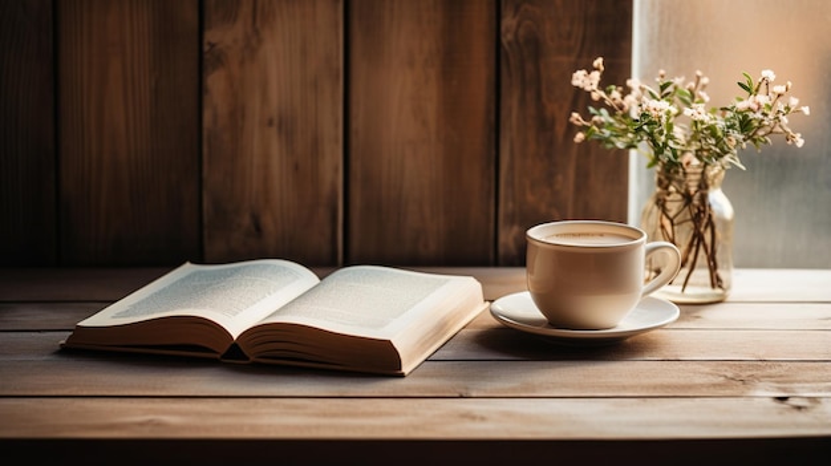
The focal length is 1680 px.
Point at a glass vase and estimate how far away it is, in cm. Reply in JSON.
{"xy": [692, 231], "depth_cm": 144.9}
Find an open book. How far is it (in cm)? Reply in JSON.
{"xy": [290, 315], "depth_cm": 128.4}
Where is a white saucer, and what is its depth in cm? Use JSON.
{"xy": [540, 327], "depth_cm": 131.5}
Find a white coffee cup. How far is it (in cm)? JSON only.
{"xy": [592, 271], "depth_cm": 128.5}
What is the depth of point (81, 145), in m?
1.57
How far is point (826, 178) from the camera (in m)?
1.61
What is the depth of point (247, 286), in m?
1.38
